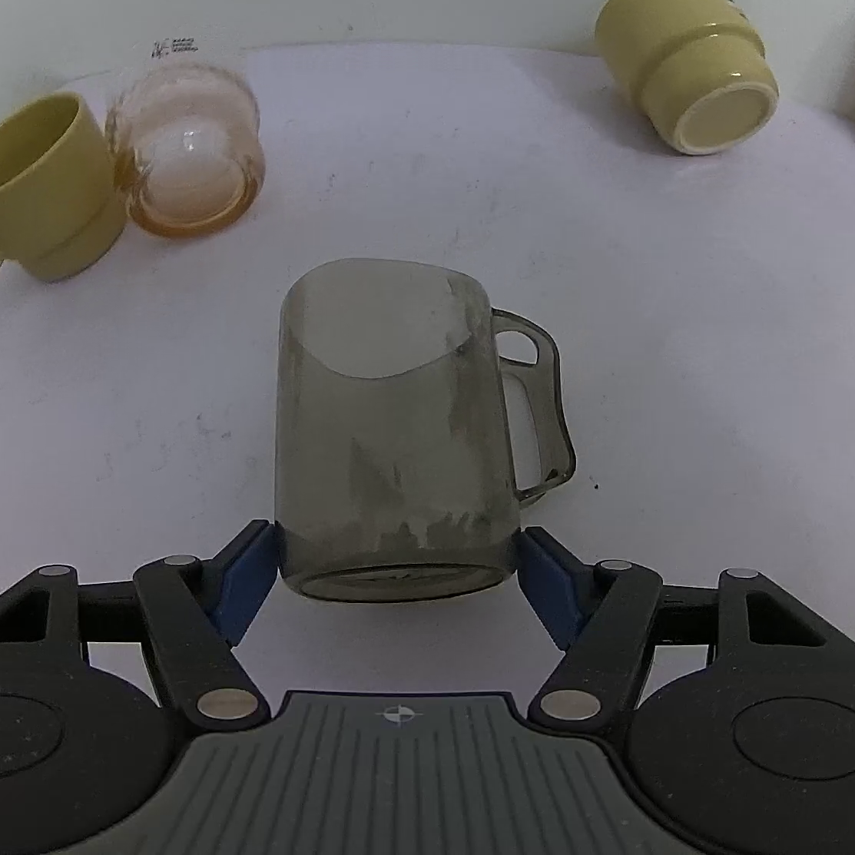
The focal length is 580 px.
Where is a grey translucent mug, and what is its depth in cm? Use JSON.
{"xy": [399, 495], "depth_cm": 12.7}
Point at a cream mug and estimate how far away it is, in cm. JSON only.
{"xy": [676, 41], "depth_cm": 23.2}
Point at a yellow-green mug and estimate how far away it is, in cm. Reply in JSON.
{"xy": [35, 187], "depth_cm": 21.6}
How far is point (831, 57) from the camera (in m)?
0.284
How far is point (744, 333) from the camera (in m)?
0.231
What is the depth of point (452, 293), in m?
0.155
